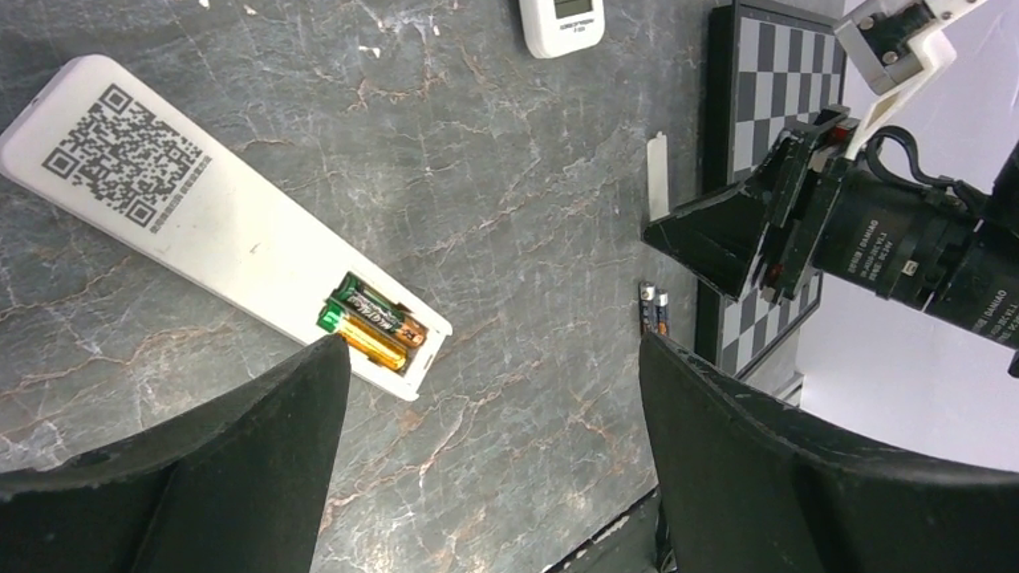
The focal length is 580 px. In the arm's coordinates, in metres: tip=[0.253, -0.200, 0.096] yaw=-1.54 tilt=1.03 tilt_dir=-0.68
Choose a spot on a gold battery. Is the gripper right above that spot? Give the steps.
Gold battery: at (384, 350)
Going straight down, the gripper lands at: (343, 307)
Offset right in the image ≈ 0.016 m
Offset up in the image ≈ -0.020 m
Image right, in the arm's axes = (cos(yaw), sin(yaw)) = (cos(-1.54), sin(-1.54)) = (0.031, -1.000)
Image up, in the arm's axes = (-sin(yaw), cos(yaw)) = (1.000, 0.031)
Move = offset right × image right + offset up × image up = 0.016 × (0.031, -1.000) + (-0.020) × (1.000, 0.031) = (-0.020, -0.017) m
Target = tip + move = (0.253, -0.200) + (-0.020, -0.017) = (0.233, -0.217) m
Length of the move = √((-0.020)² + (-0.017)²) = 0.026 m
Lined up (within 0.02 m)? 0.026 ≥ 0.02, so no
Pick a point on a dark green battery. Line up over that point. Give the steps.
Dark green battery: at (356, 293)
Going straight down, the gripper lands at: (343, 307)
Offset right in the image ≈ 0.006 m
Offset up in the image ≈ 0.004 m
Image right, in the arm's axes = (cos(yaw), sin(yaw)) = (cos(-1.54), sin(-1.54)) = (0.031, -1.000)
Image up, in the arm's axes = (-sin(yaw), cos(yaw)) = (1.000, 0.031)
Move = offset right × image right + offset up × image up = 0.006 × (0.031, -1.000) + 0.004 × (1.000, 0.031) = (0.004, -0.006) m
Target = tip + move = (0.253, -0.200) + (0.004, -0.006) = (0.257, -0.206) m
Length of the move = √(0.004² + (-0.006)²) = 0.007 m
Lined up to begin with (within 0.02 m)? 0.007 < 0.02, so yes
